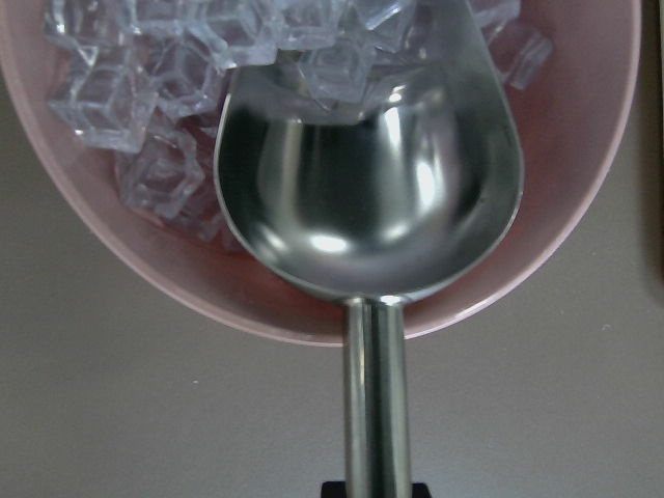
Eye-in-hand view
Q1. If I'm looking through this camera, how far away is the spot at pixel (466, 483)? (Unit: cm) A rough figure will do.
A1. 29cm

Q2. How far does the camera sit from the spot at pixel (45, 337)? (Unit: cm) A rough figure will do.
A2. 22cm

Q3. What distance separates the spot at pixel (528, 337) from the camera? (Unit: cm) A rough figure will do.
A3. 29cm

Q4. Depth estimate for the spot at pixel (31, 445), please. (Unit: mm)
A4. 227mm

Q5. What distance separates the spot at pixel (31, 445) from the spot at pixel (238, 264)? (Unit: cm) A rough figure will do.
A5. 15cm

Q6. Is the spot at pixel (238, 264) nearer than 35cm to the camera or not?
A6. Yep

